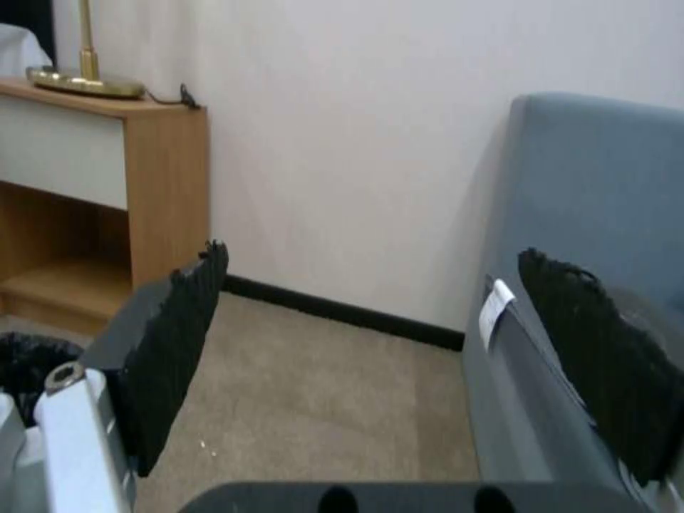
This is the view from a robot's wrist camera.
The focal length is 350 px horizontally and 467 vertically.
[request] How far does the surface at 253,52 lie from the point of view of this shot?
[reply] 98.5 cm
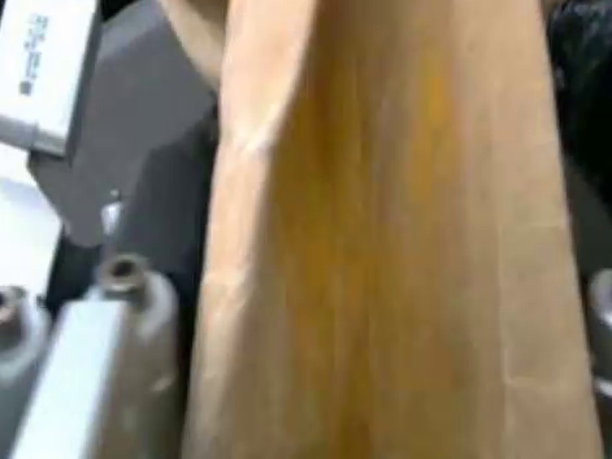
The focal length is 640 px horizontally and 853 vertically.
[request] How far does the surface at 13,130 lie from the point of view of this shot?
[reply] 18.8 cm
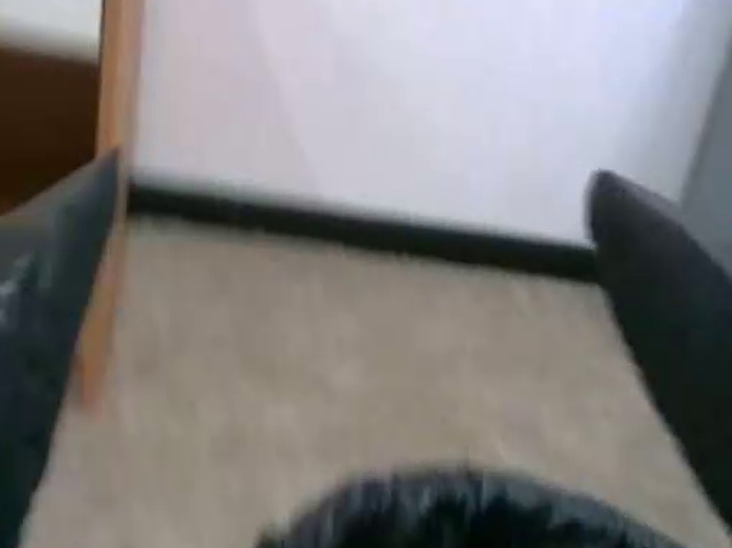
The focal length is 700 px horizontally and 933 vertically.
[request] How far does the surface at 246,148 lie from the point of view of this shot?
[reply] 95.6 cm
